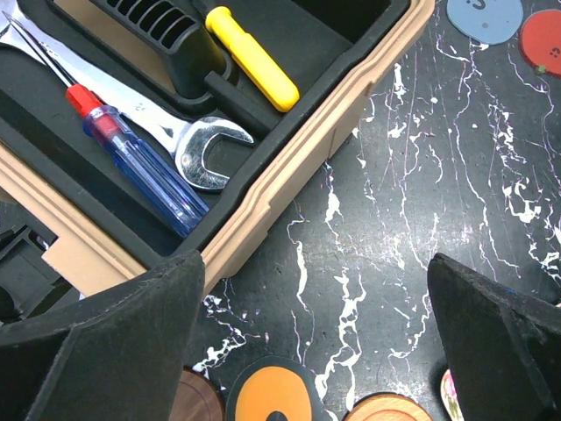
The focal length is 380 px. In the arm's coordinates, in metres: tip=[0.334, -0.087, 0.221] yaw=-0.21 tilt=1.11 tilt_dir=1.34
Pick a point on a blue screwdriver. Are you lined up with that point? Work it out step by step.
Blue screwdriver: pixel (181, 206)
Where the gripper would land if lowered vertically: (307, 284)
Offset right in the image ~ -0.072 m
Offset up in the image ~ 0.036 m
Image right, in the arm's axes = (cos(yaw), sin(yaw)) = (cos(-0.21), sin(-0.21)) = (0.978, -0.208)
Image up, in the arm's axes = (-sin(yaw), cos(yaw)) = (0.208, 0.978)
Move = offset right * image right + offset up * image up = -0.072 * (0.978, -0.208) + 0.036 * (0.208, 0.978) = (-0.063, 0.050) m
New position = tip + move = (0.334, -0.087) + (-0.063, 0.050) = (0.271, -0.037) m
Length of the move = sqrt((-0.063)**2 + 0.050**2) = 0.080 m
Lined up (within 0.02 m)? 0.080 >= 0.02, so no
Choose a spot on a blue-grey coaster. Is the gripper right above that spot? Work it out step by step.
Blue-grey coaster: pixel (486, 19)
Where the gripper would land if lowered vertically: (307, 284)
Offset right in the image ~ 0.193 m
Offset up in the image ~ 0.284 m
Image right, in the arm's axes = (cos(yaw), sin(yaw)) = (cos(-0.21), sin(-0.21)) = (0.978, -0.208)
Image up, in the arm's axes = (-sin(yaw), cos(yaw)) = (0.208, 0.978)
Move = offset right * image right + offset up * image up = 0.193 * (0.978, -0.208) + 0.284 * (0.208, 0.978) = (0.248, 0.238) m
New position = tip + move = (0.334, -0.087) + (0.248, 0.238) = (0.582, 0.151) m
Length of the move = sqrt(0.248**2 + 0.238**2) = 0.344 m
Lined up (within 0.02 m)? 0.344 >= 0.02, so no
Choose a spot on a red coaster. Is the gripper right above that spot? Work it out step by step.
Red coaster: pixel (558, 41)
Where the gripper would land if lowered vertically: (307, 284)
Offset right in the image ~ 0.271 m
Offset up in the image ~ 0.260 m
Image right, in the arm's axes = (cos(yaw), sin(yaw)) = (cos(-0.21), sin(-0.21)) = (0.978, -0.208)
Image up, in the arm's axes = (-sin(yaw), cos(yaw)) = (0.208, 0.978)
Move = offset right * image right + offset up * image up = 0.271 * (0.978, -0.208) + 0.260 * (0.208, 0.978) = (0.319, 0.198) m
New position = tip + move = (0.334, -0.087) + (0.319, 0.198) = (0.653, 0.111) m
Length of the move = sqrt(0.319**2 + 0.198**2) = 0.375 m
Lined up (within 0.02 m)? 0.375 >= 0.02, so no
